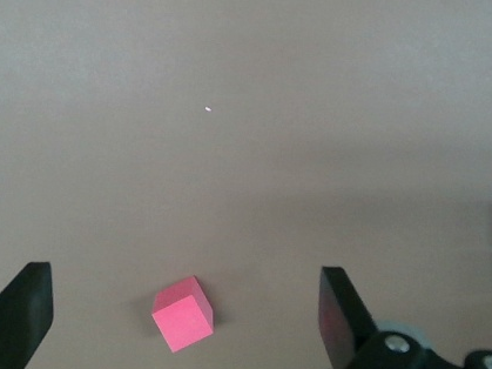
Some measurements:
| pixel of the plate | Not in the image. |
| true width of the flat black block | Not in frame. |
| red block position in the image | (183,314) |
